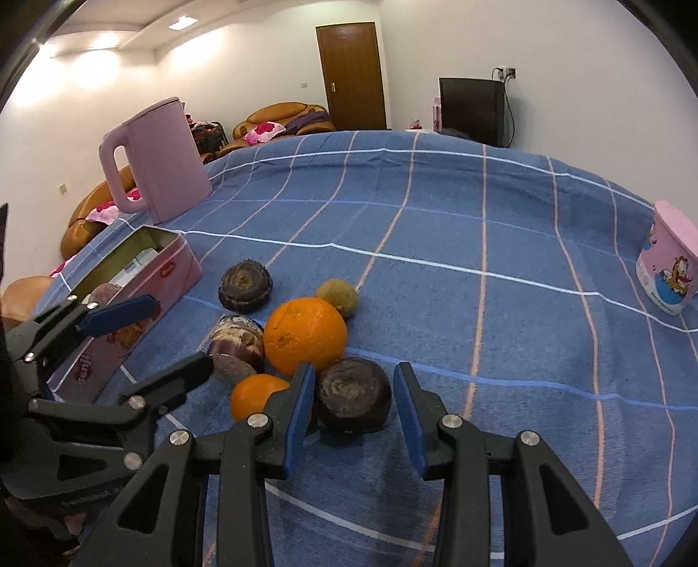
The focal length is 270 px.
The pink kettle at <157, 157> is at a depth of 31.0 cm.
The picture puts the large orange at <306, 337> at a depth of 12.8 cm.
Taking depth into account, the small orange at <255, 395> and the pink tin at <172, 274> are 16.3 cm apart.
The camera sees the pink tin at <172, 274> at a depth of 20.2 cm.
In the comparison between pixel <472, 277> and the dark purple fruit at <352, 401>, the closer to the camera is the dark purple fruit at <352, 401>.
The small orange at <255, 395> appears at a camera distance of 11.1 cm.
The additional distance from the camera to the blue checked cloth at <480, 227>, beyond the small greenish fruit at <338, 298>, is 7.1 cm.
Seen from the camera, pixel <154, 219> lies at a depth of 37.4 cm.
